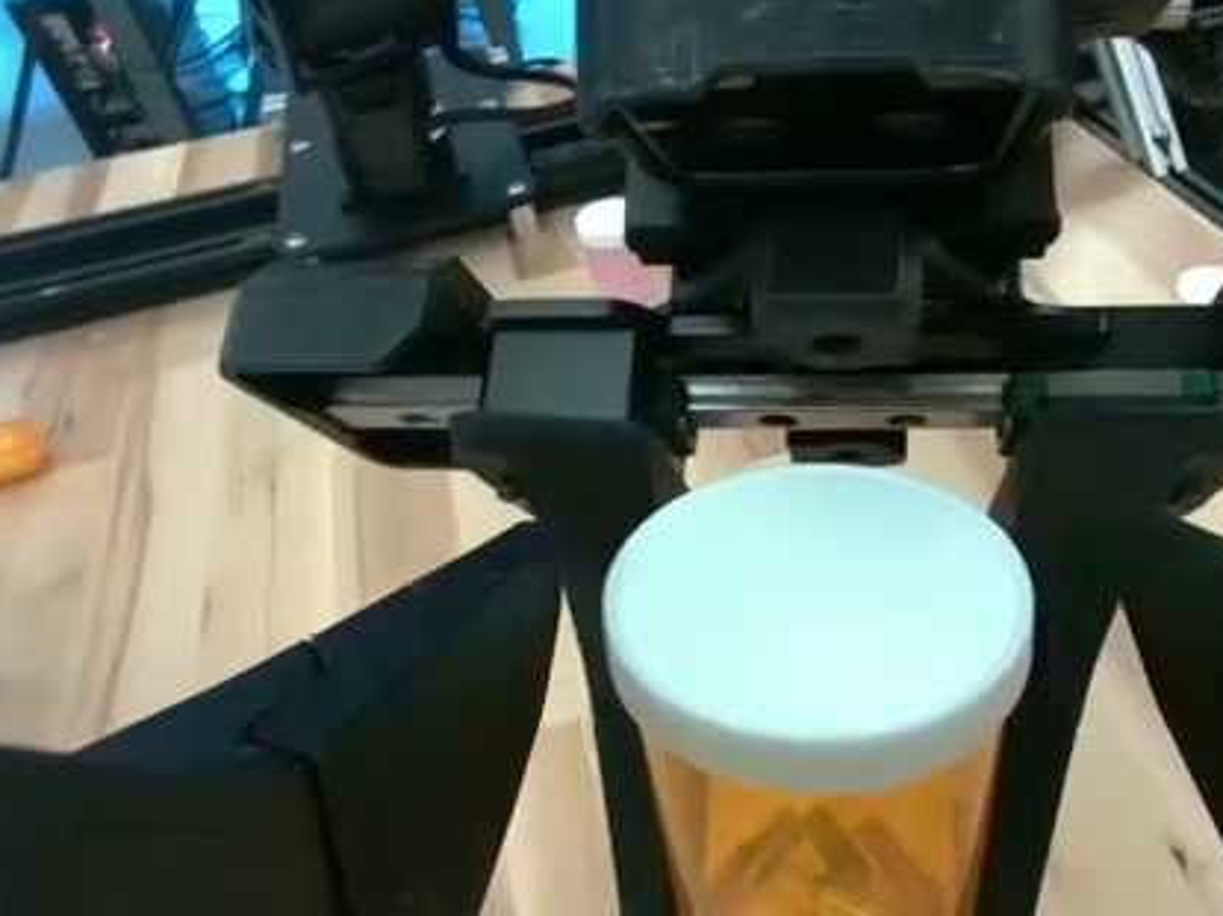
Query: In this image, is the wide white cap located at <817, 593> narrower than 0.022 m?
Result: no
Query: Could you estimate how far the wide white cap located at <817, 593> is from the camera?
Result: 0.10 m.
